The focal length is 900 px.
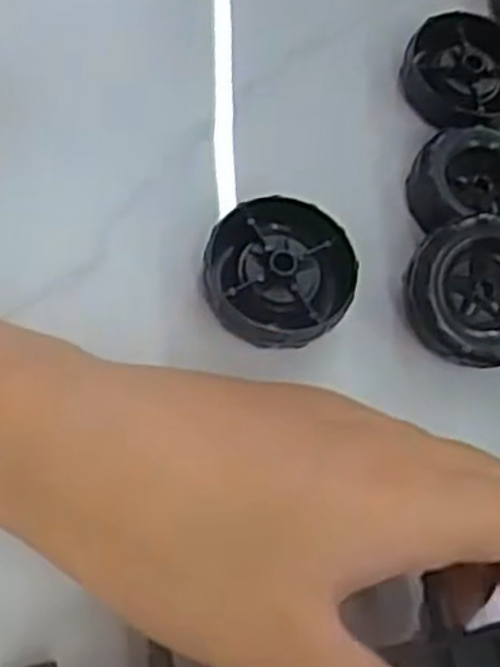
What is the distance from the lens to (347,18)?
0.336 metres

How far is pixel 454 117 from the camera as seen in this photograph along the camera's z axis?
308 millimetres

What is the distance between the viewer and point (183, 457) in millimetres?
189

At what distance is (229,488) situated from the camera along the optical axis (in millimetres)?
188

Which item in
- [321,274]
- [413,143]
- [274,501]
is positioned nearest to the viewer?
[274,501]

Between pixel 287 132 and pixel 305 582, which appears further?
pixel 287 132

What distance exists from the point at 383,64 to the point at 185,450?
0.199 m

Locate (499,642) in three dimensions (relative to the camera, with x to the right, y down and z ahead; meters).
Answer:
(0.056, 0.069, 0.210)

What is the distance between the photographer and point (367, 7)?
0.340 meters

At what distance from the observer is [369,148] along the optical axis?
0.310m

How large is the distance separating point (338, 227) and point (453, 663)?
131 millimetres

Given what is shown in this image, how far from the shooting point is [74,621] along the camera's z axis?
22.9 centimetres

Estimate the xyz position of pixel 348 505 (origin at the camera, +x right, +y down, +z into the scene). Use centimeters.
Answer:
(2.1, 3.6, 19.4)

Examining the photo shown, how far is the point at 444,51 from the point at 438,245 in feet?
0.291

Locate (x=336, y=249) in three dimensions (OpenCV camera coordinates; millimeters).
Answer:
(27, -27, 283)

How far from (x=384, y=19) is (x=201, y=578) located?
234 mm

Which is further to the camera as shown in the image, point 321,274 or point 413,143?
point 413,143

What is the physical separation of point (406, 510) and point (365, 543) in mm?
12

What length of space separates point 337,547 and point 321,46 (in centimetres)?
20.5

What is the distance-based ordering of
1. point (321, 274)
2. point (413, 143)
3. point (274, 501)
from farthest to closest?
point (413, 143), point (321, 274), point (274, 501)

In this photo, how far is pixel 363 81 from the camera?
0.325 meters

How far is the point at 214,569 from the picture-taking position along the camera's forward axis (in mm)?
190

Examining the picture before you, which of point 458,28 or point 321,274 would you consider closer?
point 321,274
